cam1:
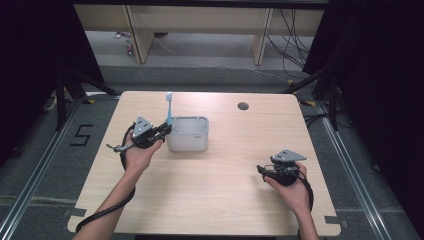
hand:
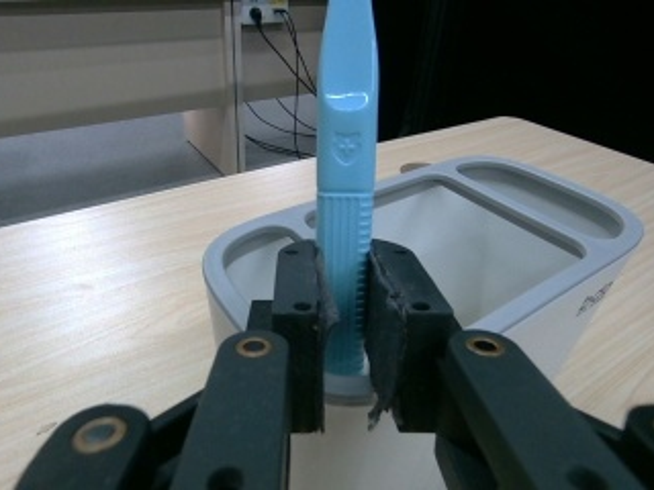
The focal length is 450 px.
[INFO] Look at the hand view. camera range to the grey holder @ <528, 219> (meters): 0.16
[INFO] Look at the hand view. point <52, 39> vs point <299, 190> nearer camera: point <299, 190>
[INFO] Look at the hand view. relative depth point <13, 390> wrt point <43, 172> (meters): -1.59
